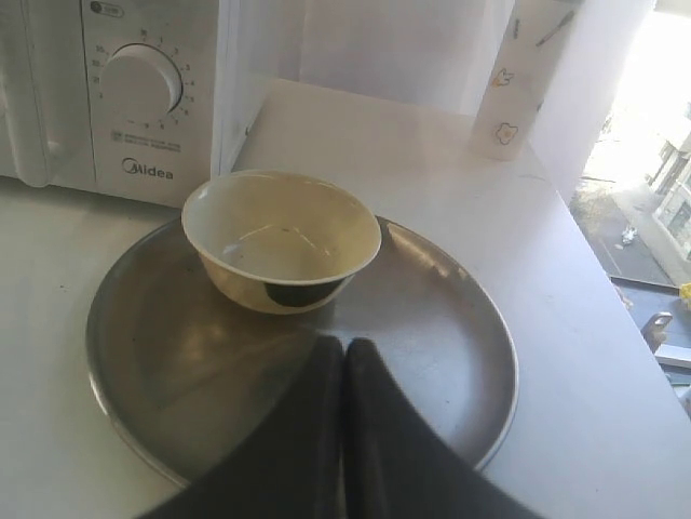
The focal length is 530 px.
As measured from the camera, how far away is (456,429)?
29.4 cm

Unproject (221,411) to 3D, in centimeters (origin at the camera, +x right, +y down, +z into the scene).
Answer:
(-6.4, 9.2, 28.2)

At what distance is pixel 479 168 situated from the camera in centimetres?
58.8

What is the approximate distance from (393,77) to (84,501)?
65.2 cm

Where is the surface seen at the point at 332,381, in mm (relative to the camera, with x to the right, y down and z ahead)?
(-2, 25, 94)

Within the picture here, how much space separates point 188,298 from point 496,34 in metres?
0.57

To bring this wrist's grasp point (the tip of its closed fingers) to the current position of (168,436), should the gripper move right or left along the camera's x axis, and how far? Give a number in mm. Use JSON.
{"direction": "left", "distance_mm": 85}

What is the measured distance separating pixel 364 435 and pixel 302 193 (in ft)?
1.07

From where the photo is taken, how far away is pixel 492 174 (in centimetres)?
58.1

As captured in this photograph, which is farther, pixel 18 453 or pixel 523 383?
pixel 523 383

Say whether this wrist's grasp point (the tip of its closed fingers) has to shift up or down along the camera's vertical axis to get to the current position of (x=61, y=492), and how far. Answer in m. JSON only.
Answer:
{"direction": "down", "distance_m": 0.082}

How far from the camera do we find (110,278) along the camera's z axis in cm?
32.8

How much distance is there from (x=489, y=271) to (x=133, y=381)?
0.914 ft

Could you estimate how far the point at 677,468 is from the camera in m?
0.31

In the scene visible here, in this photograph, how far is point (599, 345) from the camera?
1.263 feet

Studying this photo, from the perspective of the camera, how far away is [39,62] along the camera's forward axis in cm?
32.5

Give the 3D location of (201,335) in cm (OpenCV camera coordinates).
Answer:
(-8.6, 5.9, 32.1)

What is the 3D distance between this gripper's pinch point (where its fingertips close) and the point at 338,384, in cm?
2.7

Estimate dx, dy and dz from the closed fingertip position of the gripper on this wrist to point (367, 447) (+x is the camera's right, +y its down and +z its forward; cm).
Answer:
(0.4, -0.2, -4.5)

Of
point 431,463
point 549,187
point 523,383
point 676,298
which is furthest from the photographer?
point 676,298

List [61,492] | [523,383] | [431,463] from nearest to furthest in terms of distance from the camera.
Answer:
[431,463]
[61,492]
[523,383]

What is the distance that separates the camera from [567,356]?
37.0cm

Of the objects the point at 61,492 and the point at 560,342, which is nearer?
the point at 61,492

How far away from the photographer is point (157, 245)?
36.3cm

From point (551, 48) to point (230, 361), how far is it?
45.2cm

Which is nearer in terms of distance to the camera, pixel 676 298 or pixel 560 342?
pixel 560 342

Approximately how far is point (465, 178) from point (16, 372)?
1.410 ft
